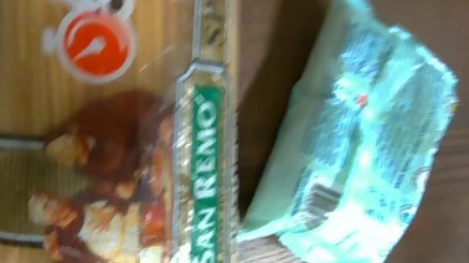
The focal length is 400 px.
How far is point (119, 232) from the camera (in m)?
0.122
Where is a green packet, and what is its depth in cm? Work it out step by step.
Position in the image: (372, 106)
Endpoints: (312, 262), (400, 29)
Apparent size = √((400 - 312)² + (262 - 29)²) = 249 px
True size ≈ 11.4 cm
Distance = focal length · true size / apparent size = 400 · 11.4 / 249 = 18.3 cm
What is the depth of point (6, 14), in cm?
10.6
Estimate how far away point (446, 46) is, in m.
0.257
